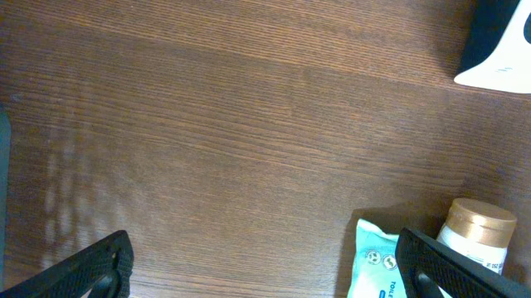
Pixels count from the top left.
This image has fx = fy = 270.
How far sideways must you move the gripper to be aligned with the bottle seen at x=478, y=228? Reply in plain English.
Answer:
Just about 0.193 meters to the right.
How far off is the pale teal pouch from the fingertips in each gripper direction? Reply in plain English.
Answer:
Approximately 0.111 meters to the right, 0.163 meters down and 0.112 meters forward.
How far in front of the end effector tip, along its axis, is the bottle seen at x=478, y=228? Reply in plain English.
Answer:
Something like 0.115 meters.
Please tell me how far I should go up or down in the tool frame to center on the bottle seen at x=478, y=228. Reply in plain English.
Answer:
The TCP, moving up or down in the gripper's frame to center on the bottle seen at x=478, y=228, needs to go 0.098 meters down.
